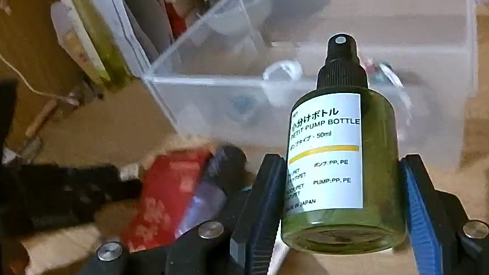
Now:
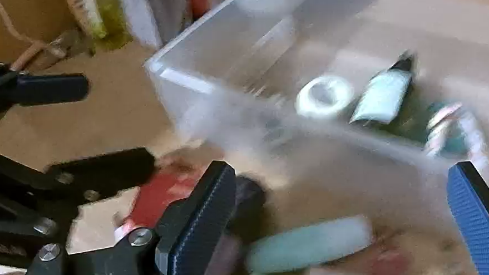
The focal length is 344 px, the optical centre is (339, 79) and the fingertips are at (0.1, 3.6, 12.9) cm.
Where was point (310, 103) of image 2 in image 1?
[273, 83]
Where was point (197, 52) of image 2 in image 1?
[183, 63]
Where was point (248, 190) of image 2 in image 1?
[230, 154]
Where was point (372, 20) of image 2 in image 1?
[324, 17]
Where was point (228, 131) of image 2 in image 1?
[214, 114]
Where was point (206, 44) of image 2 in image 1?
[187, 58]
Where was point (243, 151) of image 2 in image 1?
[230, 130]
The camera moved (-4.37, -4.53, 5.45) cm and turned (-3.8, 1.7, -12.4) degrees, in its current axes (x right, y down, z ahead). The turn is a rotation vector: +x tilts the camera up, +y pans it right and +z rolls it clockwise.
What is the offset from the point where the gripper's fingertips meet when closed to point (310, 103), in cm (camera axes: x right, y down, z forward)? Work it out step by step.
In image 1: (273, 83)
Lens distortion: small
Without the rotation = (273, 83) rotated by (3.8, -1.7, 12.4) degrees = (265, 45)
Parallax in y = 45 - 103 = -58 px
Pixels from centre = 45 - 79 = -34 px
Depth = (focal length × move down - pixels from centre × move ahead) / parallax = (344 × (-4.53) - (-34) × 5.45) / (-58) = (-1558.32 - (-185.3)) / (-58) = -1373.02 / (-58) = 23.7 cm
Right of the camera = (x - centre x) × depth / focal length = (310 - 339) × 23.7 / 344 = -2.0 cm
Down from the camera = (y - centre y) × depth / focal length = (103 - 79) × 23.7 / 344 = 1.7 cm
From the fingertips = (right, down, depth) - fingertips = (-2.0, 1.7, 23.7) - (0.1, 3.6, 12.9) = (-2.1, -1.9, 10.8) cm
Would closing now pinch that exact spot? no
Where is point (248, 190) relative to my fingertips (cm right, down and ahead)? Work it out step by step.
In image 1: (230, 154)
Lens distortion: small
Without the rotation = (230, 154) rotated by (3.8, -1.7, 12.4) degrees = (209, 105)
Parallax in y = 105 - 190 = -85 px
Pixels from centre = 105 - 79 = 26 px
Depth = (focal length × move down - pixels from centre × move ahead) / parallax = (344 × (-4.53) - 26 × 5.45) / (-85) = (-1558.32 - 141.7) / (-85) = -1700.02 / (-85) = 20.0 cm
Right of the camera ≈ -5.6 cm
Down from the camera ≈ 6.8 cm
From the fingertips = (right, down, depth) - fingertips = (-5.6, 6.8, 20.0) - (0.1, 3.6, 12.9) = (-5.7, 3.2, 7.1) cm
Would closing now pinch that exact spot? no
